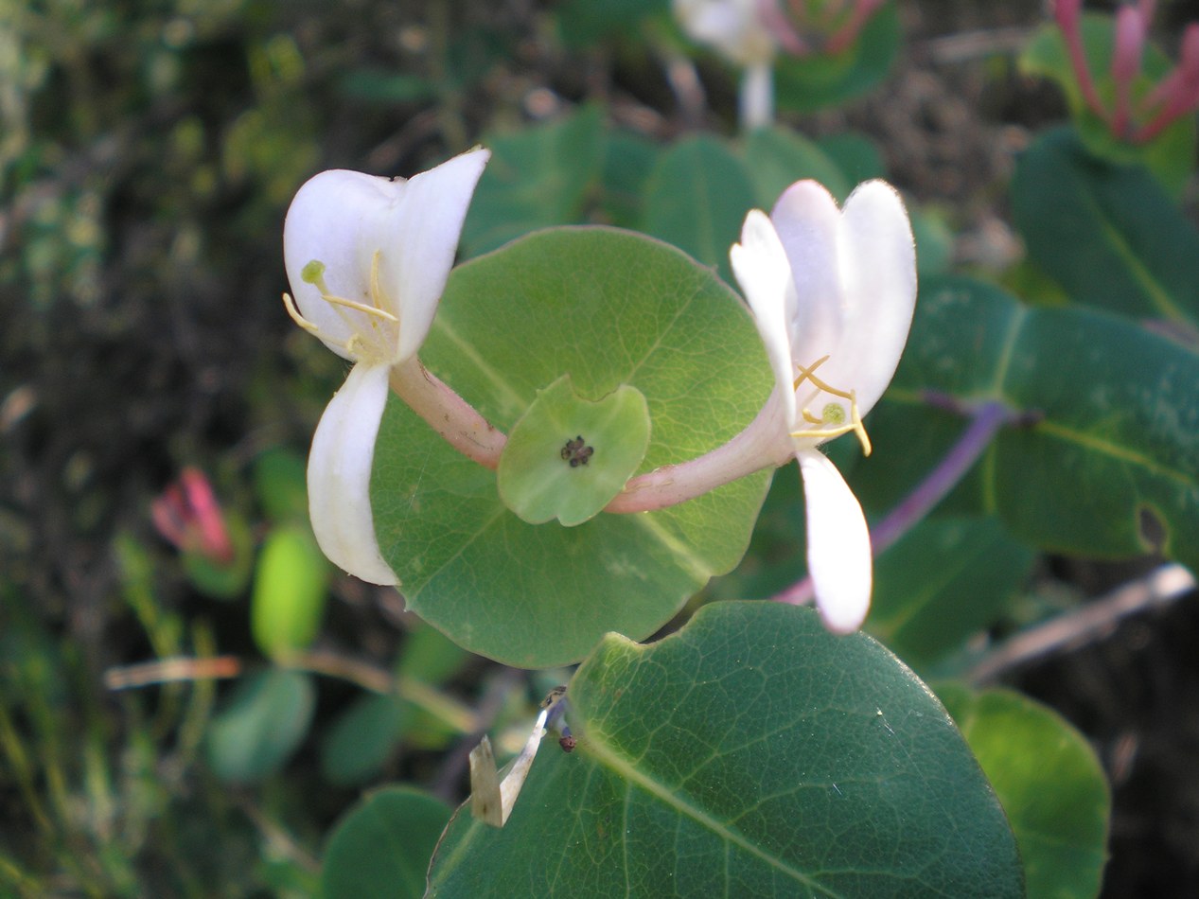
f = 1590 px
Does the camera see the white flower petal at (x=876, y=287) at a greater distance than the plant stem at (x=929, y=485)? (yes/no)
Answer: no
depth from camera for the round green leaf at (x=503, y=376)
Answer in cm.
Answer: 13.4 centimeters
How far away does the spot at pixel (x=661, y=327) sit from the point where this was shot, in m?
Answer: 0.132 meters
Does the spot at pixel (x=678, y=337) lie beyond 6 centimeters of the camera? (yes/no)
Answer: yes
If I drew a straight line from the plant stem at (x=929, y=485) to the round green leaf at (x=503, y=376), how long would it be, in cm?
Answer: 5.2 centimeters
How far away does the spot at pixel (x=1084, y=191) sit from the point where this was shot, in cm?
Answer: 20.2 centimeters
